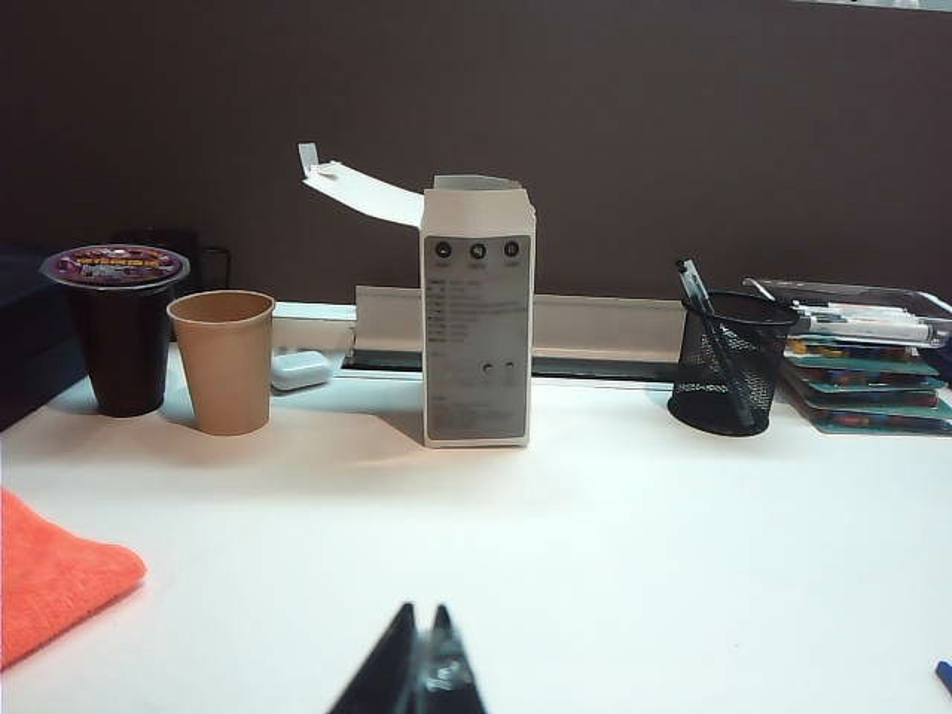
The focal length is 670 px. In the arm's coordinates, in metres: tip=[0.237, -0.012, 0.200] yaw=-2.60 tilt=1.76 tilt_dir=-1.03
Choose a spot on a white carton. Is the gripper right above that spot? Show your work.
White carton: at (476, 319)
Where the gripper would land: below the image
Gap right in the image: about -0.001 m
Gap up in the image: about 0.375 m
Image right, in the arm's axes = (cos(yaw), sin(yaw)) = (cos(-2.60), sin(-2.60)) = (-0.857, -0.516)
Image up, in the arm's axes = (-sin(yaw), cos(yaw)) = (0.516, -0.857)
Move = gap right * image right + gap up * image up = -0.001 * (-0.857, -0.516) + 0.375 * (0.516, -0.857) = (0.194, -0.321) m
New position = tip + move = (0.237, -0.012) + (0.194, -0.321) = (0.431, -0.333) m
Length of the move = sqrt(0.194^2 + (-0.321)^2) = 0.375 m
Lined up (within 0.02 m)? 0.375 >= 0.02, so no
